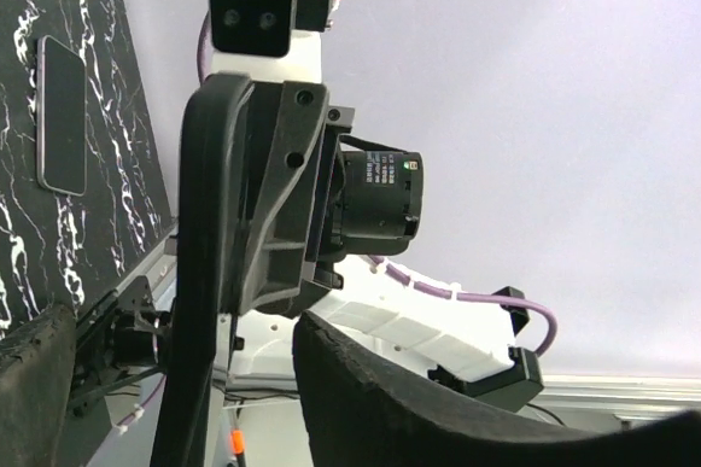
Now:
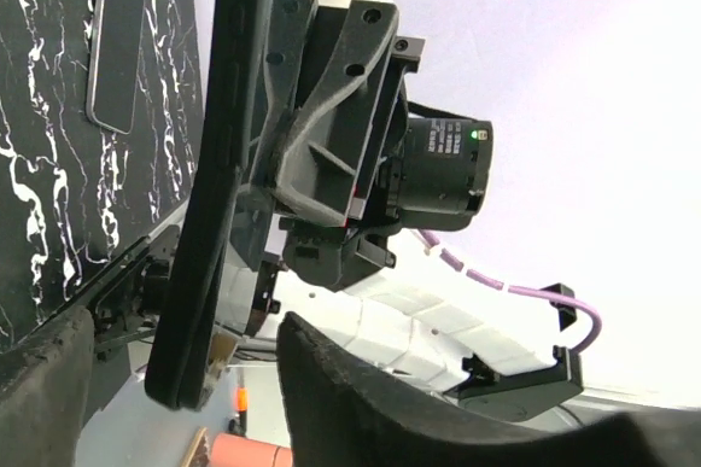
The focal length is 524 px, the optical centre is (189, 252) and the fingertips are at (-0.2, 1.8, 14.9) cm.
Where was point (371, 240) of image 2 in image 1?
[319, 266]
